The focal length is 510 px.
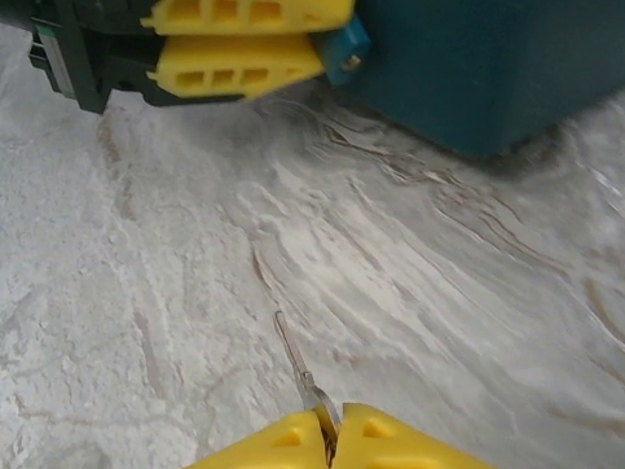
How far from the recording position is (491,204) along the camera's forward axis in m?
0.206

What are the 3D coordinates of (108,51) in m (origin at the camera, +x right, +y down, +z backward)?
(-0.069, -0.062, -0.173)

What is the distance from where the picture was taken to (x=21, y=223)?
29.0 cm

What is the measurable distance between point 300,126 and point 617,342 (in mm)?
178

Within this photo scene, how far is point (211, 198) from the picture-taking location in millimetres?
256

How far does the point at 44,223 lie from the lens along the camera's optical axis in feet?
0.929

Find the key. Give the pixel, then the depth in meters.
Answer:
[299, 368], 0.187 meters

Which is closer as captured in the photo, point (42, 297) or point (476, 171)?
point (476, 171)

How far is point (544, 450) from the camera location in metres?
0.148

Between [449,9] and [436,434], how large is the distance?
0.436 feet

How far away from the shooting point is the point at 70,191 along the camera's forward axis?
0.295 meters

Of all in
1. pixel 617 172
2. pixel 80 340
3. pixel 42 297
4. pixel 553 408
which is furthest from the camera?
pixel 42 297

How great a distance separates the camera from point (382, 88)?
19.7 cm

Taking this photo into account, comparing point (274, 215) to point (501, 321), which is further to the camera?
point (274, 215)

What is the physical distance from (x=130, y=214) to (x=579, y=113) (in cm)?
22.3

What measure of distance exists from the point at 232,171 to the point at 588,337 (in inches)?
7.06

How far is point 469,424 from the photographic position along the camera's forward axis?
0.520ft

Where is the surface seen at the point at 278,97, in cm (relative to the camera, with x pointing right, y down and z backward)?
(-1.9, -7.8, -29.0)

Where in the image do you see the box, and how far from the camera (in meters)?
(515, 25), 0.147 meters
